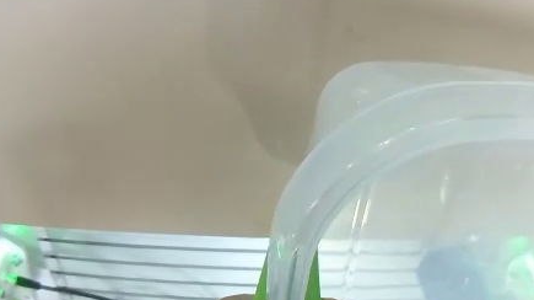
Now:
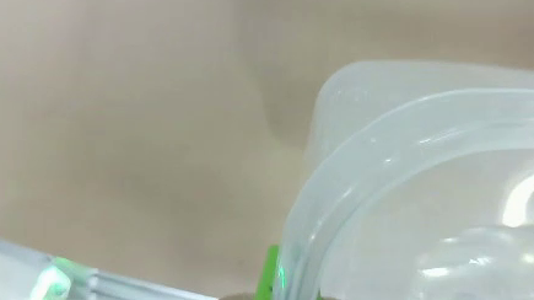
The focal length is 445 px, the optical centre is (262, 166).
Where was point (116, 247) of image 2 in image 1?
out of view
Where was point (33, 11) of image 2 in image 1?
out of view
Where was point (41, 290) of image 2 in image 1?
out of view
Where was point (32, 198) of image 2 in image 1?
out of view
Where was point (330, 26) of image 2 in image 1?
out of view
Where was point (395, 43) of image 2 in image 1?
out of view
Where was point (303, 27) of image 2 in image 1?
out of view
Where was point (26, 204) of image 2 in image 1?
out of view
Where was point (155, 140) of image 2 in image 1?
out of view
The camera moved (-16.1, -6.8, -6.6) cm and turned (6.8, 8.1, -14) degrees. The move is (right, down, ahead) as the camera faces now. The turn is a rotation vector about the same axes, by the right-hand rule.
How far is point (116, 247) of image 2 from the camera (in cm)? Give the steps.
Match in image 1: out of view, so can't triangulate
Depth ≈ 35.2 cm
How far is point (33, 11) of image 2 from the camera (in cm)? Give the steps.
Match in image 1: out of view, so can't triangulate
Depth ≈ 27.0 cm
